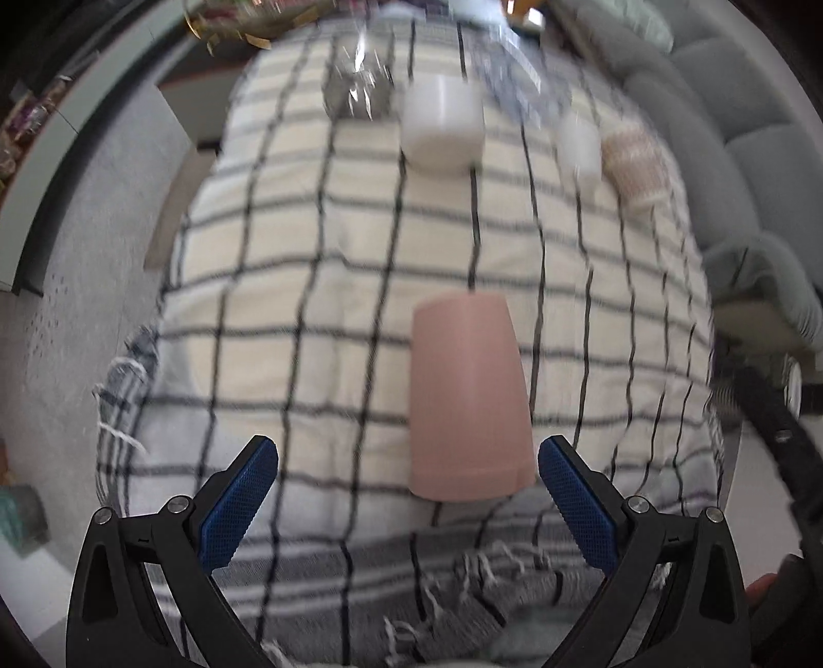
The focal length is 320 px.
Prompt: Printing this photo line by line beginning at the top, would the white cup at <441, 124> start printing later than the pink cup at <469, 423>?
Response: no

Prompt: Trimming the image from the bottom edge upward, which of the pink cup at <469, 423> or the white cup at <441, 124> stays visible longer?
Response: the white cup

